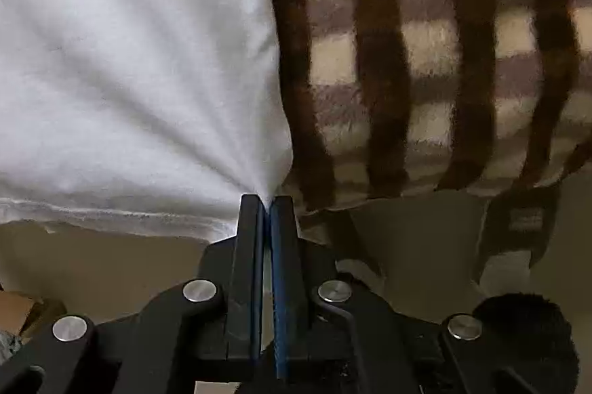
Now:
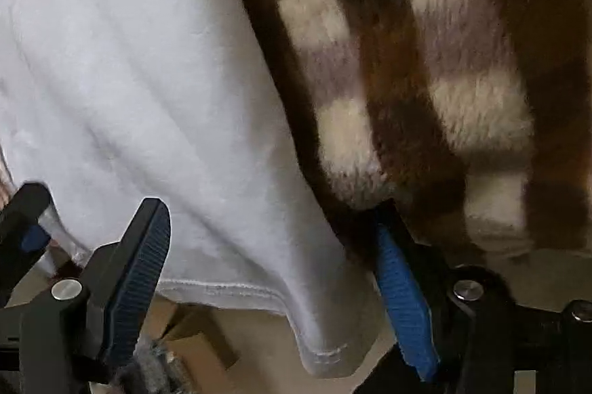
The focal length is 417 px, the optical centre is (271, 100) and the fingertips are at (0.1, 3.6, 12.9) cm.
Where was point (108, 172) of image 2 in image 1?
[68, 91]
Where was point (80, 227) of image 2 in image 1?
[9, 156]
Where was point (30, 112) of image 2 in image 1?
out of view
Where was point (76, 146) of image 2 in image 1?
[35, 65]
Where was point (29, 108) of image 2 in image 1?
out of view
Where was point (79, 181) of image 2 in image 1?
[26, 103]
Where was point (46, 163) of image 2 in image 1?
out of view
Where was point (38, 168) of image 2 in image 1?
out of view
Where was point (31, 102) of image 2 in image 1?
out of view
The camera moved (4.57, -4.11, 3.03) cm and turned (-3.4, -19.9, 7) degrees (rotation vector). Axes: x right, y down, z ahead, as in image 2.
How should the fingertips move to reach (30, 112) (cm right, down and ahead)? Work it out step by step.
In image 1: out of view, so can't triangulate
Depth ≈ 17.6 cm
Right of the camera ≈ -11.6 cm
Down from the camera ≈ 0.5 cm
From the fingertips = (right, down, depth) − fingertips = (-11.6, 0.5, 17.6) − (0.1, 3.6, 12.9) = (-11.7, -3.1, 4.7) cm
Between the fingers? no
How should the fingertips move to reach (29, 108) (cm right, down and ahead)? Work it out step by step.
In image 1: out of view, so can't triangulate
Depth ≈ 17.5 cm
Right of the camera ≈ -11.6 cm
Down from the camera ≈ 0.4 cm
From the fingertips = (right, down, depth) − fingertips = (-11.6, 0.4, 17.5) − (0.1, 3.6, 12.9) = (-11.7, -3.2, 4.6) cm
Between the fingers? no
